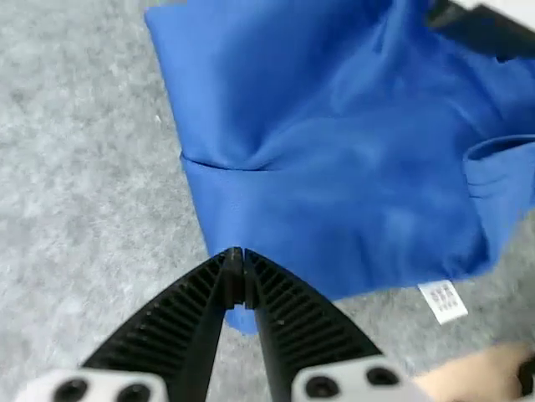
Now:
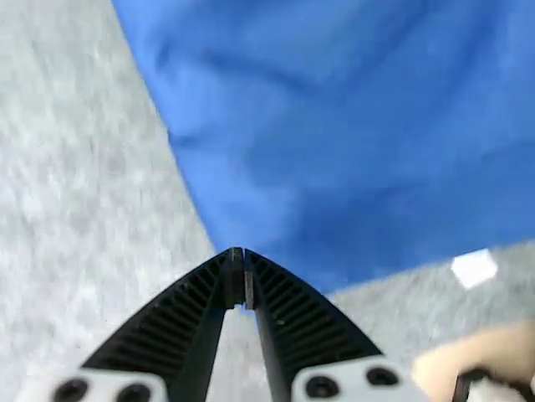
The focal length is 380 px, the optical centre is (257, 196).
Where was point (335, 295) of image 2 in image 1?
hidden
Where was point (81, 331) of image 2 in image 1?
[58, 348]
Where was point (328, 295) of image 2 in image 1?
hidden
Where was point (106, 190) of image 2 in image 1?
[106, 198]
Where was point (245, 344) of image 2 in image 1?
[223, 367]
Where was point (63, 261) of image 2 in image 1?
[52, 269]
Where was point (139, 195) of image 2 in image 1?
[135, 204]
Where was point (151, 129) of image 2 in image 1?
[154, 144]
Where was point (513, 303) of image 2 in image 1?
[480, 329]
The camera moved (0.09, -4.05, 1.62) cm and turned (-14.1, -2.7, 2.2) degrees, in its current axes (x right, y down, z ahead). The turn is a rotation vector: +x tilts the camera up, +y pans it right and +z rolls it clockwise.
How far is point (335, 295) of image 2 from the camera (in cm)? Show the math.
Same point in image 1: hidden, so can't triangulate
Estimated depth ≈ 19.7 cm
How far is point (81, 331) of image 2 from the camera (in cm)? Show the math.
Same point in image 1: (58, 348)
Lens distortion: small
With the camera's turn undone = (58, 348) rotated by (14.1, 2.7, -2.2) degrees = (96, 252)
Shift in y = 252 - 331 = -79 px
Pixels from centre = 252 - 196 = 56 px
Depth = (focal length * move down - pixels from centre * move ahead) / shift = (380 * (-4.05) - 56 * 1.62) / (-79) = (-1539 - 90.72) / (-79) = -1629.72 / (-79) = 20.6 cm
